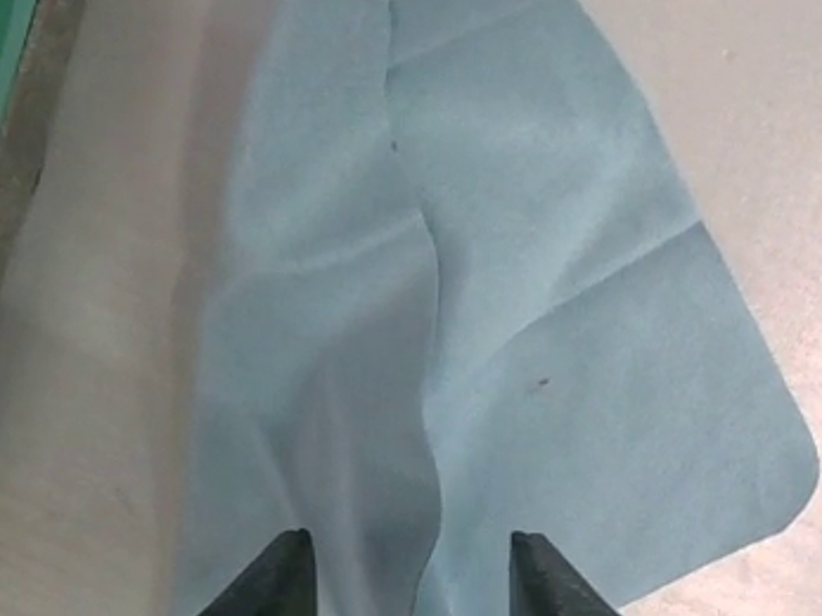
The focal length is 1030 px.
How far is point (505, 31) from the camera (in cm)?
15.3
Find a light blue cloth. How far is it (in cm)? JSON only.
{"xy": [489, 370], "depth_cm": 16.5}
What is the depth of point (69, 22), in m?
0.154
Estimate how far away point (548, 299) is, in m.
0.163
